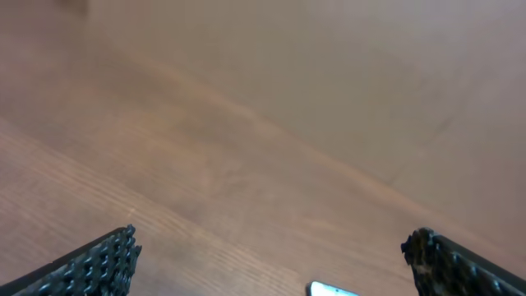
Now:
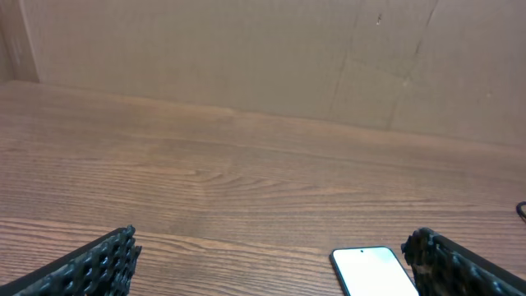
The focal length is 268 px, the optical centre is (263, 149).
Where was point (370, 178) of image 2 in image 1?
[360, 226]
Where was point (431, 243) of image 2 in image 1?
on the gripper
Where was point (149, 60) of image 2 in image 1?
[197, 41]
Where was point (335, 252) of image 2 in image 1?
[313, 284]
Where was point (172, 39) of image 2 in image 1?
[226, 30]
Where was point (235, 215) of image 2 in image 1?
[233, 215]
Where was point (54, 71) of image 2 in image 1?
[106, 16]
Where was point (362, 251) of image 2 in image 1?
[337, 290]
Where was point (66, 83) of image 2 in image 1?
[112, 31]
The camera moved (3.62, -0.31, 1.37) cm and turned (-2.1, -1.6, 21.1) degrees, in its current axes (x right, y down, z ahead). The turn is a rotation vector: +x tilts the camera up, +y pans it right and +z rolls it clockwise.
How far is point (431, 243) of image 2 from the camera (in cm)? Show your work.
Same point in image 1: it moves with the camera, so can't triangulate
Estimated depth ≈ 8.3 cm
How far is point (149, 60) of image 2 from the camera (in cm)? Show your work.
Same point in image 1: (197, 41)
Lens distortion: small
With the camera's turn undone = (197, 41) rotated by (2.1, 1.6, -21.1) degrees = (168, 61)
Parallax in x = 168 − 149 = 19 px
Pixels from centre = 168 − 263 = -95 px
Depth = (focal length × move right − pixels from centre × move ahead) / parallax = (268 × 3.62 − (-95) × 1.37) / 19 = (970.16 − (-130.15)) / 19 = 1100.31 / 19 = 57.9 cm
